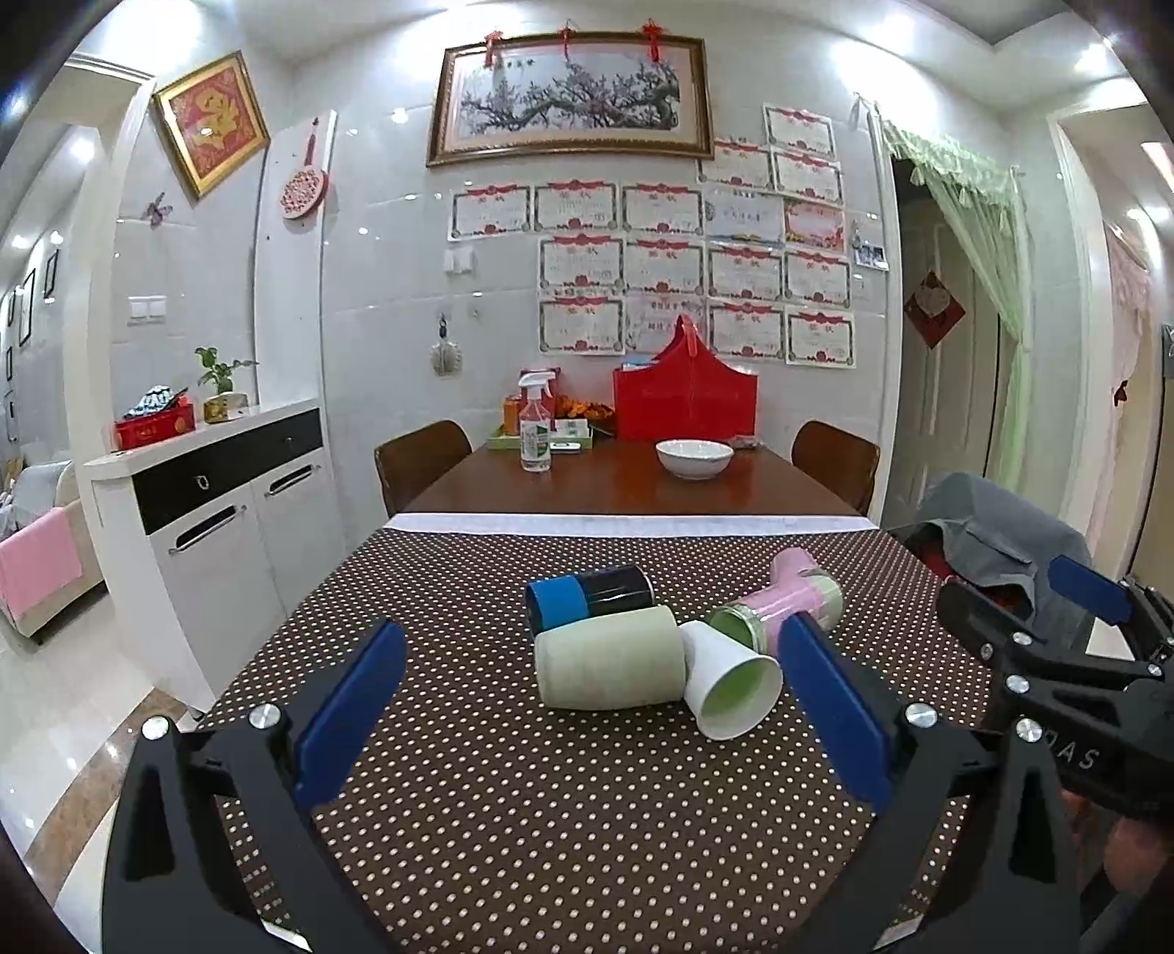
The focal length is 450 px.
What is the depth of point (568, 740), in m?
0.301
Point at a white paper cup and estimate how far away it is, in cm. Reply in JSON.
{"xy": [735, 687], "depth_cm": 32.0}
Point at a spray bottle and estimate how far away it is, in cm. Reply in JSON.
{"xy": [532, 422], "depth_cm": 97.2}
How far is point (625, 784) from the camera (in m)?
0.261
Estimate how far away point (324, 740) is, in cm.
6.7
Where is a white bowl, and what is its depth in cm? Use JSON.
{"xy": [687, 459], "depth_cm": 89.2}
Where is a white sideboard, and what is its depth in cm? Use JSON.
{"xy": [221, 528], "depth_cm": 94.6}
